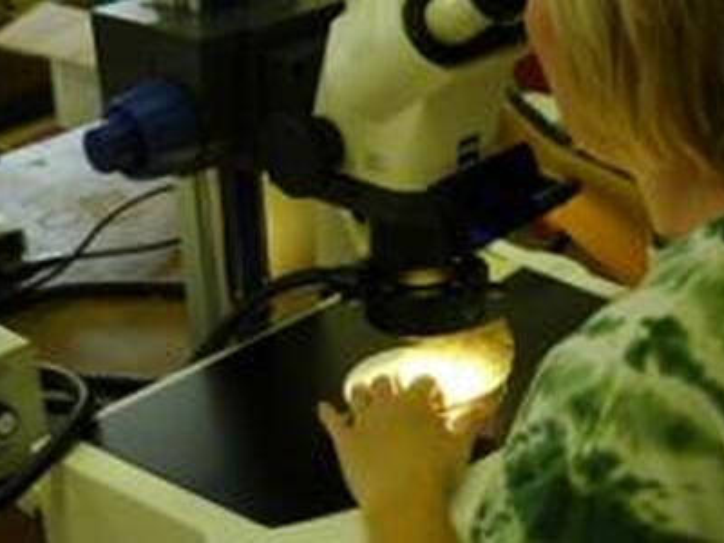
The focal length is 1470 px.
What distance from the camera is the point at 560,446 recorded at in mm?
666

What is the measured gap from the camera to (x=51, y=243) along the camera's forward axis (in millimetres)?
1818

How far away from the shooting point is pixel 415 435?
0.88 m

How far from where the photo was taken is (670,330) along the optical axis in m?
0.65

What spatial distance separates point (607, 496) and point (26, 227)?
4.33ft

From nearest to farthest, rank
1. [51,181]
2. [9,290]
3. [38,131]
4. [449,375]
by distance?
1. [449,375]
2. [9,290]
3. [51,181]
4. [38,131]

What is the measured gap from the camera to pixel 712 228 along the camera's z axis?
68 centimetres

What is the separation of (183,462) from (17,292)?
587 mm

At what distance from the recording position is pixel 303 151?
3.08 feet

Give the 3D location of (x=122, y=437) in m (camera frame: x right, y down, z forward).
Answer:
(-0.19, 0.13, 1.18)

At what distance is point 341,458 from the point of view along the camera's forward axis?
930mm

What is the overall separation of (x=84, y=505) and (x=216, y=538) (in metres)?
0.17

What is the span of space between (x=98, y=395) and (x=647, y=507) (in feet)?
2.74

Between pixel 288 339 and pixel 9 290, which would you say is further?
pixel 9 290

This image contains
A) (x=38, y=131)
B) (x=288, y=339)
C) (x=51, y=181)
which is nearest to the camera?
(x=288, y=339)

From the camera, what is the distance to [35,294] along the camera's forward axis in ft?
5.44

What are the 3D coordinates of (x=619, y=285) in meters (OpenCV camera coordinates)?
(0.25, 0.01, 1.44)

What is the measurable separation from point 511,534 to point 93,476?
523 millimetres

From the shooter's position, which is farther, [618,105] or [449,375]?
[449,375]

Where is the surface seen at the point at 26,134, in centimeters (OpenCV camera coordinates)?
(-56, -23, 248)

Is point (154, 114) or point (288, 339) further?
point (288, 339)

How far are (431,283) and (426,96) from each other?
0.45ft

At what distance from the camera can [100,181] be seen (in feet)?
6.44
